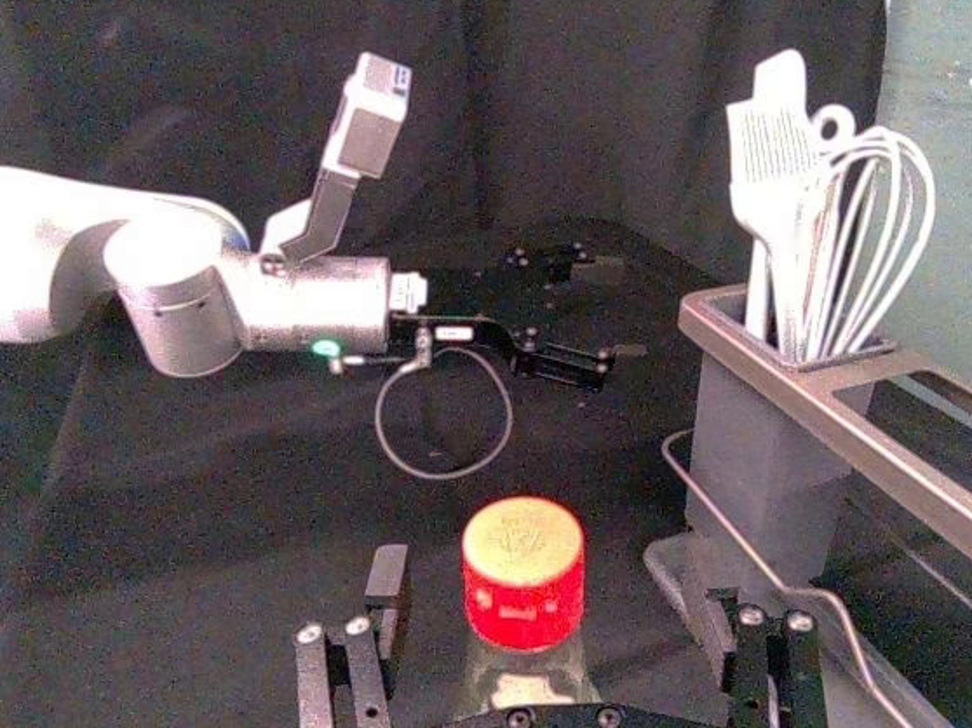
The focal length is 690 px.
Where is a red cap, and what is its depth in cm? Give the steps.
Position in the image: (523, 544)
Edges: (522, 497), (522, 648)
Size in the image = 648 - 497 = 151 px
Real size ≈ 3.5 cm
Distance from the camera = focal length × real size / size in the image = 690 × 3.5 / 151 = 16.0 cm
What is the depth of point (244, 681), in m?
0.317
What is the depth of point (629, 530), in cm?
39.8
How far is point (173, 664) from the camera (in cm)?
32.5
